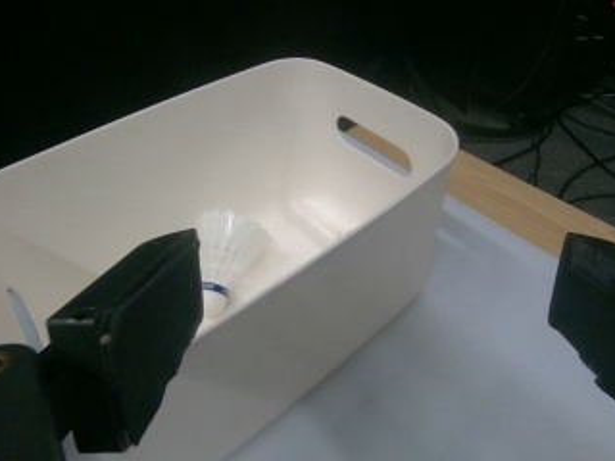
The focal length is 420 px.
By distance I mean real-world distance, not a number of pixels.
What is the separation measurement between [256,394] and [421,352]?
5.34 inches

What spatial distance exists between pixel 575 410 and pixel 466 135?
4.581 feet

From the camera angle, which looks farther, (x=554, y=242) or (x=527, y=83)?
(x=527, y=83)

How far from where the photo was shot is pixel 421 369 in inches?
11.76

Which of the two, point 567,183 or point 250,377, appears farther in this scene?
point 567,183

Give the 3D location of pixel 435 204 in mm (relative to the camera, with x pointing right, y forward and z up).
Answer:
(78, 248, 16)

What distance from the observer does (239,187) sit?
382 millimetres

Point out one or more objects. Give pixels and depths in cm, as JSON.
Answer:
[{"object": "shuttlecock", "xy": [225, 252], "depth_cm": 39.2}]

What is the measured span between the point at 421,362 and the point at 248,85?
0.250m

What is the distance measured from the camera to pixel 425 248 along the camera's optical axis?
28.0cm

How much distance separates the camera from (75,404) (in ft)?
0.215

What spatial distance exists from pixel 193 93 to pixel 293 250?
159 mm

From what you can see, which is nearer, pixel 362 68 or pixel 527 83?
pixel 527 83

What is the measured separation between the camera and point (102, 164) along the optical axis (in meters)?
0.296

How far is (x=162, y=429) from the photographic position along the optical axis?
0.639 feet

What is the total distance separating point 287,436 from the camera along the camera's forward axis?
27.7cm

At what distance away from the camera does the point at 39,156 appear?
267 mm

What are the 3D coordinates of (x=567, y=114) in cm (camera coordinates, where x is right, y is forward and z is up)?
(103.5, 158.6, 46.2)
